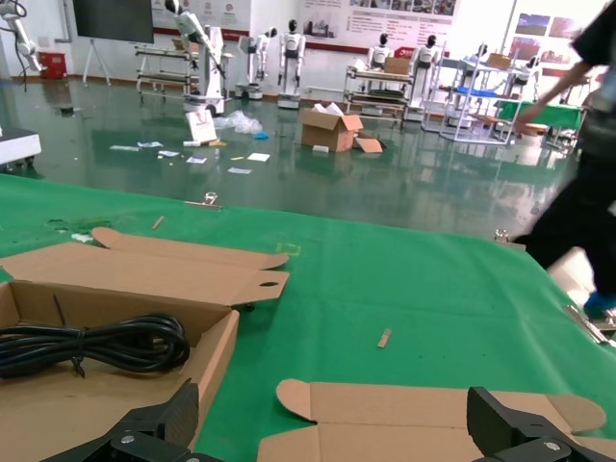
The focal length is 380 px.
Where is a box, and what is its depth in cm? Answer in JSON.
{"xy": [330, 130], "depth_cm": 400.9}
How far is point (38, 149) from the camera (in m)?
2.70
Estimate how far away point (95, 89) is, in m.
5.57
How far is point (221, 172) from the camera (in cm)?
312.1
